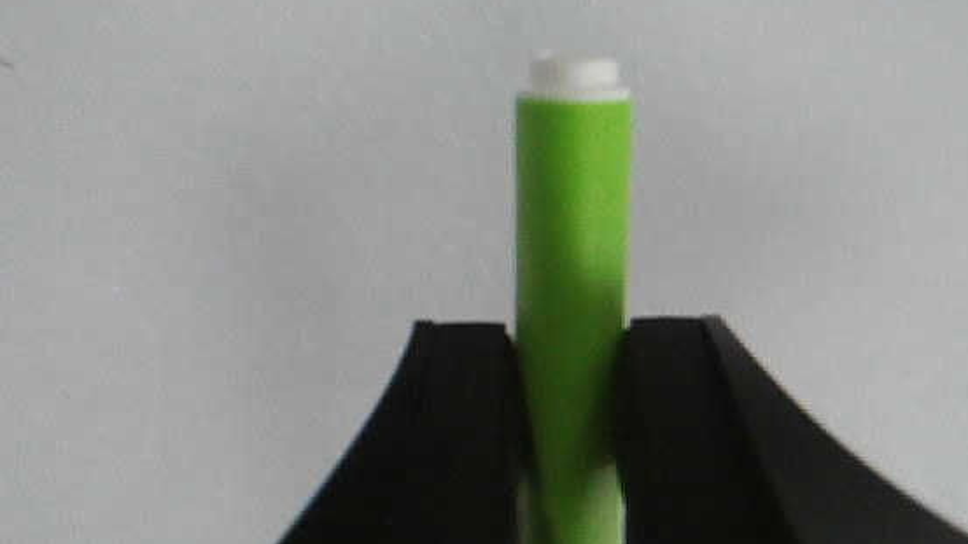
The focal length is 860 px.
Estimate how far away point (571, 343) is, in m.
0.102
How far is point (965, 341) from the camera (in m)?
0.198
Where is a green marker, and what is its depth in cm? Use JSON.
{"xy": [573, 114], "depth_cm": 9.6}
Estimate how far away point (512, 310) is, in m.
0.205
